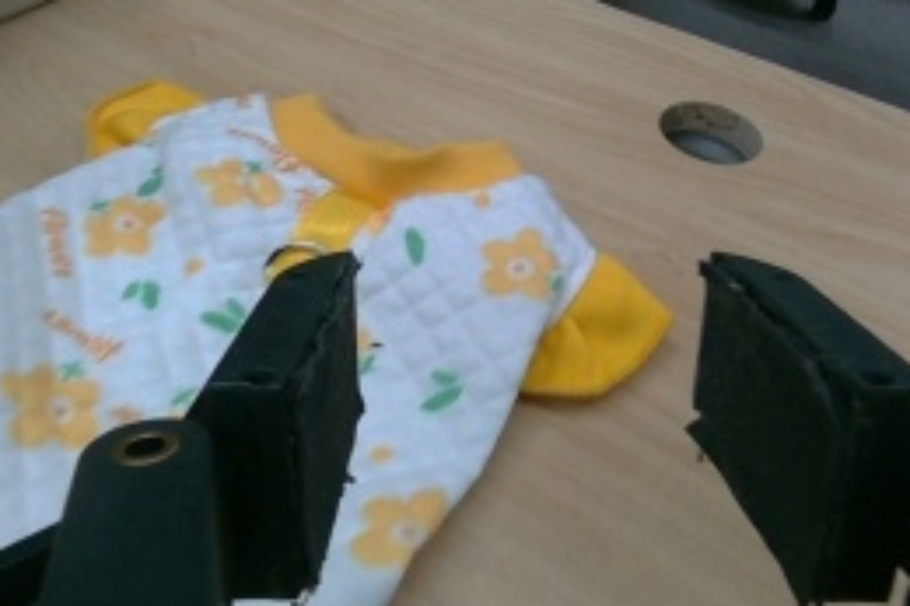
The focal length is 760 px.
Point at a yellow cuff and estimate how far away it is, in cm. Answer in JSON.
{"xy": [603, 341], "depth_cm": 25.1}
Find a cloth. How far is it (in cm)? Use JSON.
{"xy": [40, 327], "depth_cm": 23.1}
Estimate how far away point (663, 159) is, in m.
0.34
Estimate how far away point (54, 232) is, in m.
0.26
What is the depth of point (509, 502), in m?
0.22
